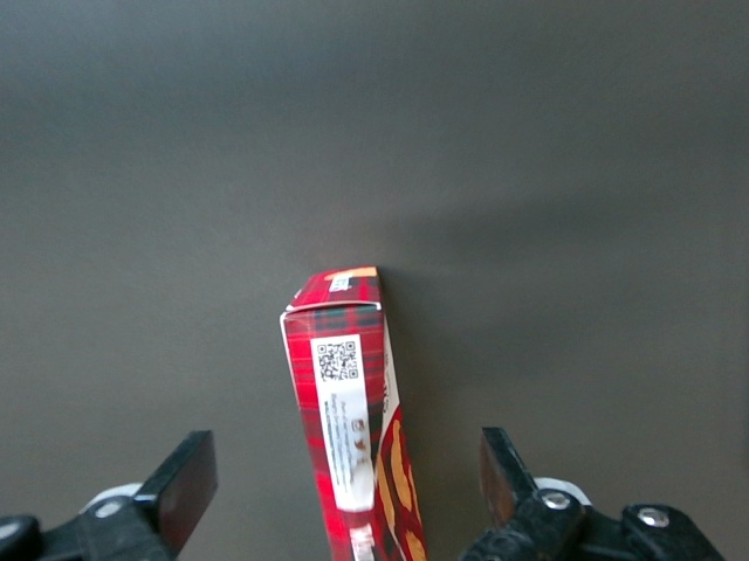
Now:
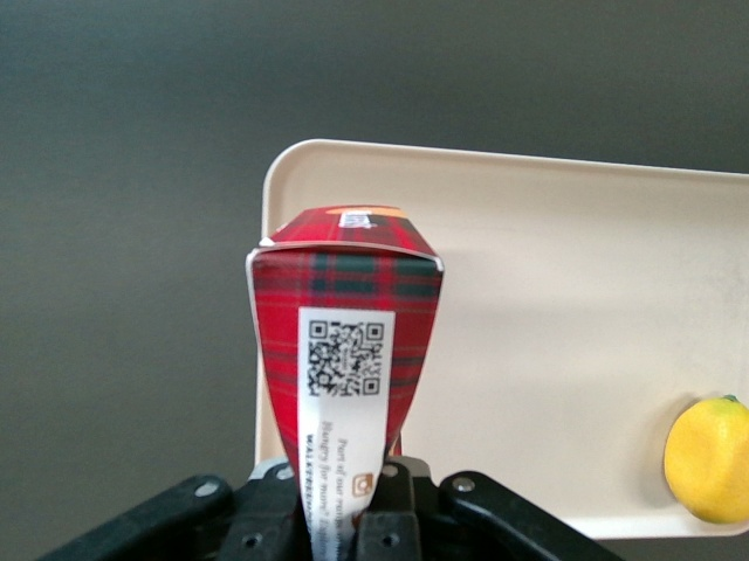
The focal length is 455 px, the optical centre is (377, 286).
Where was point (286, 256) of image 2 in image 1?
moved
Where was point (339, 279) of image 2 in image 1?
moved
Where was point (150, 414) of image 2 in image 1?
[652, 389]
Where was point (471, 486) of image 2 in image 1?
on the gripper
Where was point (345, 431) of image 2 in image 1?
moved
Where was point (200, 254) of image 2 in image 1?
[695, 223]
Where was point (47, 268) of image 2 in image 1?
[547, 263]
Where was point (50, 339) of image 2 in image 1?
[555, 331]
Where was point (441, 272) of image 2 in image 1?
moved
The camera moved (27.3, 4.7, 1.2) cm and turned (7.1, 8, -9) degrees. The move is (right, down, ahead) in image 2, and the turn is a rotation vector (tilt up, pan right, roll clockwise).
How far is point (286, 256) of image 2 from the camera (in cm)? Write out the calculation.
Match in image 1: it moved, so can't triangulate
Estimated depth ≈ 8.9 cm
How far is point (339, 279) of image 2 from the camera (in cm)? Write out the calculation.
Match in image 1: it moved, so can't triangulate
Estimated depth ≈ 8.9 cm
